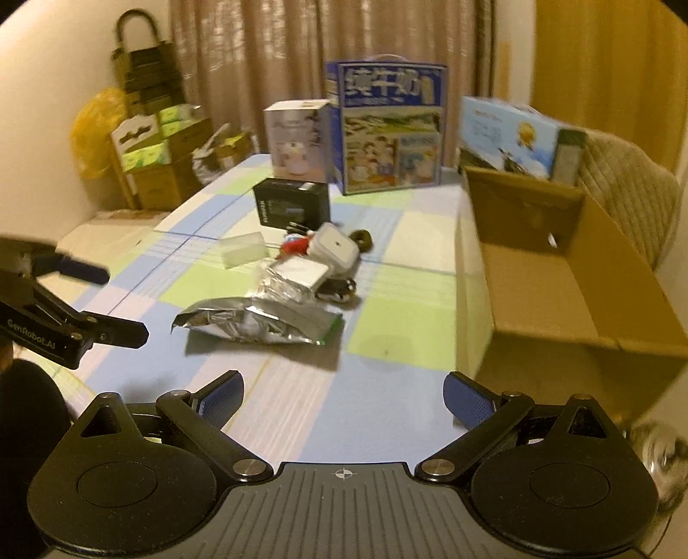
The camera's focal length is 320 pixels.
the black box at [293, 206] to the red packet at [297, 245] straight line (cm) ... 10
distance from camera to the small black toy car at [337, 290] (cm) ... 39
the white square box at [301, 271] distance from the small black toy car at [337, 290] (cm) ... 5
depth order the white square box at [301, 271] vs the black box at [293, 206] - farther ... black box
